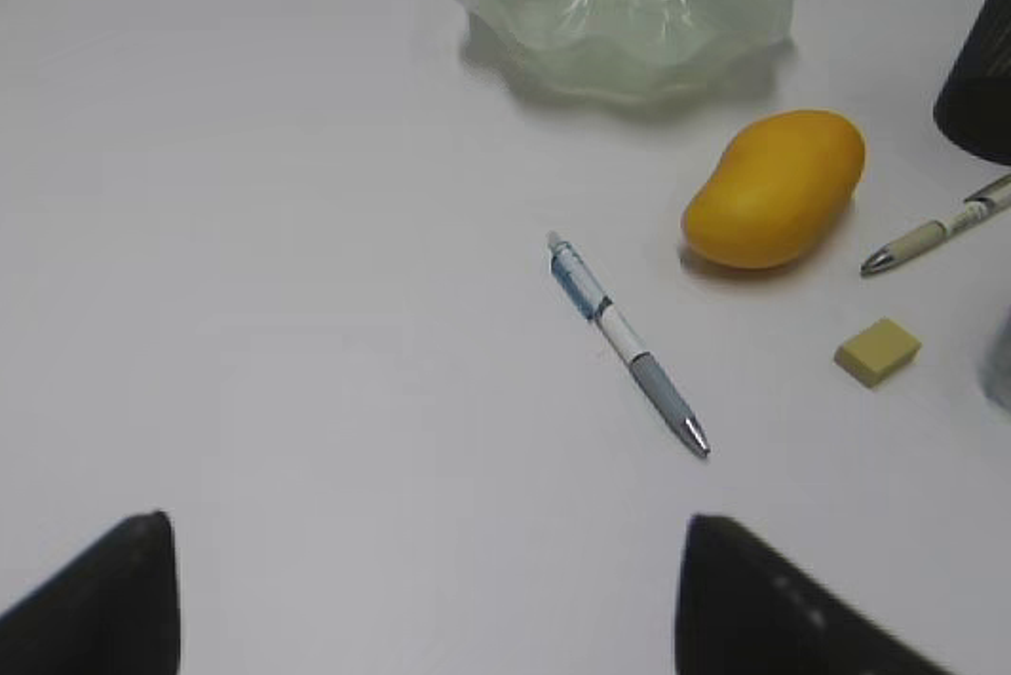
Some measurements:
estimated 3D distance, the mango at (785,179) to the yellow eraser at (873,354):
92 millimetres.
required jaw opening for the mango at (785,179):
65 millimetres.
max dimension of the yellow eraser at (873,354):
35 millimetres.
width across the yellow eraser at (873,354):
23 millimetres.
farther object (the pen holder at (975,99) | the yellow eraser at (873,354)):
The pen holder.
